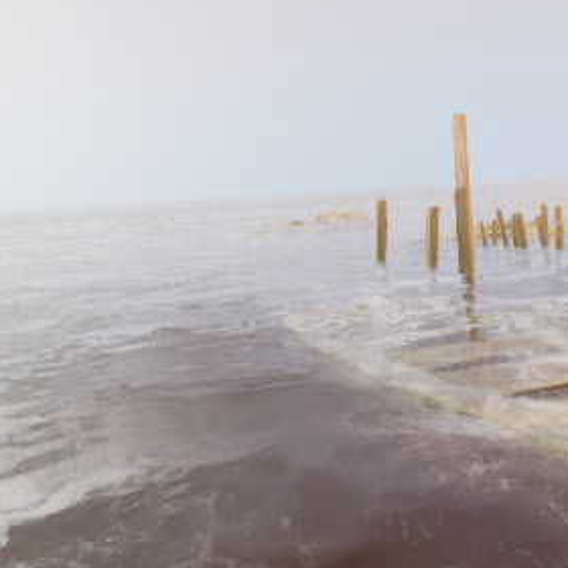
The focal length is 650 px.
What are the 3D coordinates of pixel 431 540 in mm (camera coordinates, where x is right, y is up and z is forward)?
(1469, -2572, 7169)

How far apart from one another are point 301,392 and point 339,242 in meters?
34.2

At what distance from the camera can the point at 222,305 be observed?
23.0 m

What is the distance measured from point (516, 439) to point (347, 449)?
247cm

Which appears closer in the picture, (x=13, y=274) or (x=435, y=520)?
(x=435, y=520)

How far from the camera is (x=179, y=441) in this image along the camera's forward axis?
1060cm

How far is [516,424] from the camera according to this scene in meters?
7.80

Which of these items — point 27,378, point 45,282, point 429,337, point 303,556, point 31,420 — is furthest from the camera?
point 45,282

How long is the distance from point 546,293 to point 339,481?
1485cm

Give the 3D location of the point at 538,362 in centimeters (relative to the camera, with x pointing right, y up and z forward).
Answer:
(396, -116, 1078)

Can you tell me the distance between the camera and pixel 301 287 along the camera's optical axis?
26243 millimetres

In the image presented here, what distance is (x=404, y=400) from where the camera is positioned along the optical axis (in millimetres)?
9572

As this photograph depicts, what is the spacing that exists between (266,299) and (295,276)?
581 centimetres

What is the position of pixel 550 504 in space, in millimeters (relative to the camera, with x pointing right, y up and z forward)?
(2691, -2193, 7199)

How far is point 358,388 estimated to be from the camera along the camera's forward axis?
35.7 feet

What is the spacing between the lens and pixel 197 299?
2459 cm

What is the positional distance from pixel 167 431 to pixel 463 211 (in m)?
13.1

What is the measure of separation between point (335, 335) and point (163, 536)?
6.95m

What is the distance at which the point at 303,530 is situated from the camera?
7.53m

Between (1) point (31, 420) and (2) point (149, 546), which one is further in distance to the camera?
(1) point (31, 420)

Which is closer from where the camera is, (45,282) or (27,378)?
(27,378)

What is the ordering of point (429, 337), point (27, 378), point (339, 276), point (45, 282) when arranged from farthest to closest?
point (45, 282)
point (339, 276)
point (27, 378)
point (429, 337)

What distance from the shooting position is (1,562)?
6.81 meters
